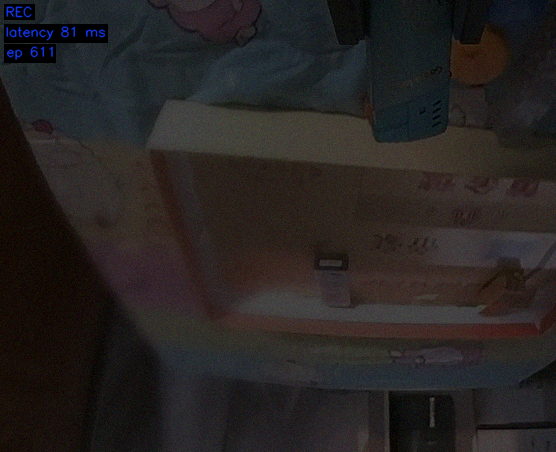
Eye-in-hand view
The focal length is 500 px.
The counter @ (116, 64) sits 9.4 inches from the camera.
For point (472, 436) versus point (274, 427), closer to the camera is point (472, 436).
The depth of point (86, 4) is 8.2 inches.
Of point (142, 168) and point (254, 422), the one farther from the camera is point (254, 422).
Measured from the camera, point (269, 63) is 8.8 inches away.
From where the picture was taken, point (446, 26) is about 4.2 inches away.
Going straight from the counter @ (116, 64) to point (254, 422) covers 82.3 inches.
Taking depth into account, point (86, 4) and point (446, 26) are 7.0 inches apart.
